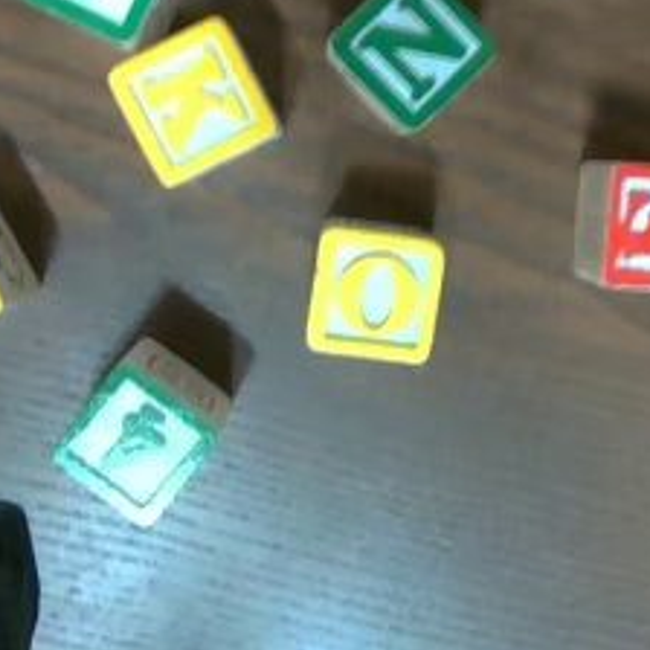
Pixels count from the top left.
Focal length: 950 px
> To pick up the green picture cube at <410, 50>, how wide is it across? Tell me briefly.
Something like 31 millimetres.
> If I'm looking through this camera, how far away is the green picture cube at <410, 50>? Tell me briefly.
Its depth is about 220 millimetres.
